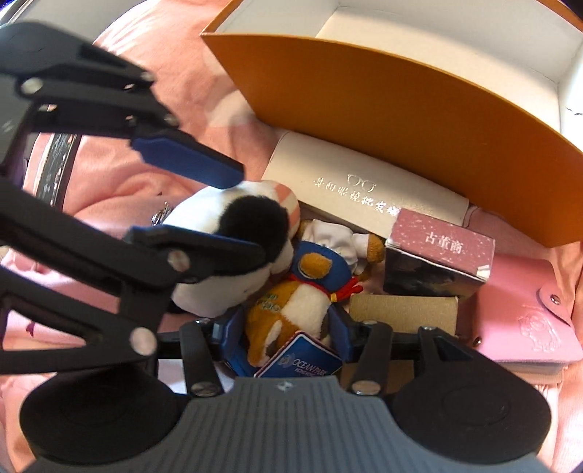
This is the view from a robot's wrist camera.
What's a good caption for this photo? Plush toys and small boxes beside a black gripper
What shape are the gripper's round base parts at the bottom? Rounded, like discs
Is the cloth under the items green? No, the cloth is pink.
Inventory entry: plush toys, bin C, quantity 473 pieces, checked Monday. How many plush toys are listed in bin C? The entry lists 473 pieces in bin C.
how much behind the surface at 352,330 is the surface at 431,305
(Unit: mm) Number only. 23
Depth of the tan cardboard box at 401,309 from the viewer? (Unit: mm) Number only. 126
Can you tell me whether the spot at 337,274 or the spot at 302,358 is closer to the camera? spot at 302,358
